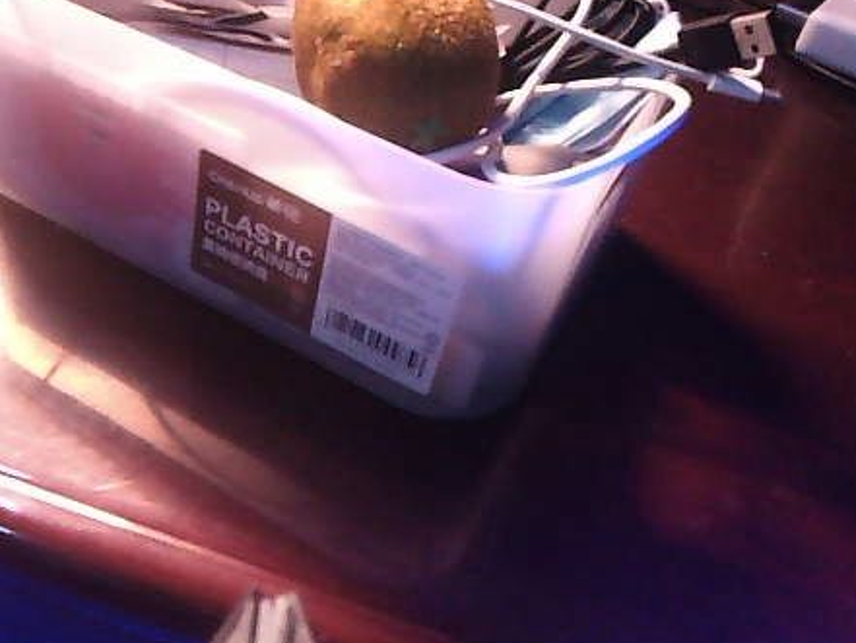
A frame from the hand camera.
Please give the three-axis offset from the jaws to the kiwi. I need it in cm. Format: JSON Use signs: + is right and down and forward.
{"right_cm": 2, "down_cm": -2, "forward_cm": 17}

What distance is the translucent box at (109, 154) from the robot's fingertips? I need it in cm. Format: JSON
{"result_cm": 20}

